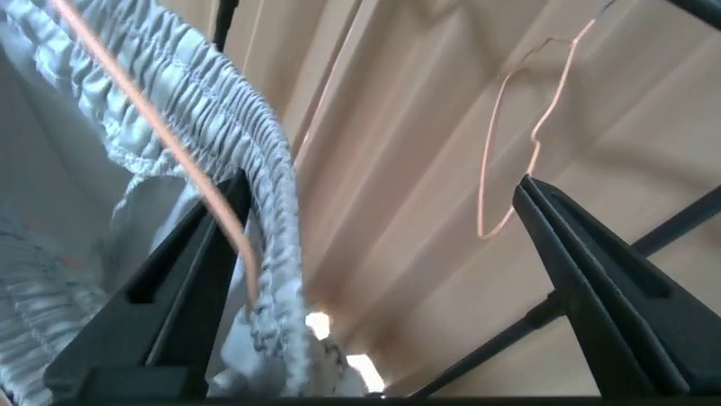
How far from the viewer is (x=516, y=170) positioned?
2.049 ft

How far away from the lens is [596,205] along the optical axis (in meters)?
0.573

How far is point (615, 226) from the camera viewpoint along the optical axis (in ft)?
1.854

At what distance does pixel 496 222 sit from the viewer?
0.687 m
